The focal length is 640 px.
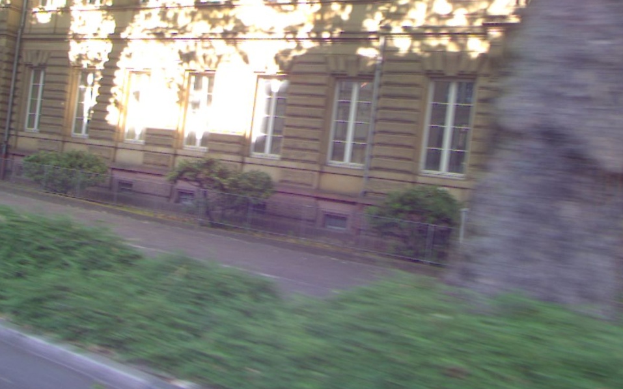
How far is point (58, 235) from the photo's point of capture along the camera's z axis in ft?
21.9

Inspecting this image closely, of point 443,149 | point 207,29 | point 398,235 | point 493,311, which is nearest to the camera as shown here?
point 493,311

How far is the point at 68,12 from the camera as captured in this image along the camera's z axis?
21.9 meters

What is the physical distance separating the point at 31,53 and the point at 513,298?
22.1 metres

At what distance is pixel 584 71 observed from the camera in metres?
4.37

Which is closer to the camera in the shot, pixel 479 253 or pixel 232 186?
pixel 479 253

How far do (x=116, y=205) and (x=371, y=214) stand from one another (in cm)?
910

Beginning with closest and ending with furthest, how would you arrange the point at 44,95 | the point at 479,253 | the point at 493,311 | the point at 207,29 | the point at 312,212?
the point at 493,311 < the point at 479,253 < the point at 312,212 < the point at 207,29 < the point at 44,95

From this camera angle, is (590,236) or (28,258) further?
(28,258)

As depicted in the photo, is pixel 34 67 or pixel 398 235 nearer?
pixel 398 235

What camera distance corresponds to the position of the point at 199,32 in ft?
63.1

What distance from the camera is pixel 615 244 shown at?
14.9ft

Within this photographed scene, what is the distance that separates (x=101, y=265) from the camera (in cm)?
661

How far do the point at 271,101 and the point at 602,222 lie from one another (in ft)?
53.9

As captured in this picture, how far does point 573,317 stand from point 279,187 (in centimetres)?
1356

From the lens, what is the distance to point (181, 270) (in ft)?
19.3

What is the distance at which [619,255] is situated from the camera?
184 inches

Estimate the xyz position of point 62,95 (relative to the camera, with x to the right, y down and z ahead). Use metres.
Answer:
(-8.69, -3.30, 21.73)

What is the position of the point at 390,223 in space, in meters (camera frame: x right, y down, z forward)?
(1.60, 0.56, 13.23)

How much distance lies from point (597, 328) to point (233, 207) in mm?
12860

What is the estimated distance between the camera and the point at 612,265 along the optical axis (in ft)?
14.9

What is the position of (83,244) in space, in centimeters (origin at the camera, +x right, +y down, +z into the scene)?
(-249, 52, 686)

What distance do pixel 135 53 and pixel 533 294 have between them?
1794 cm
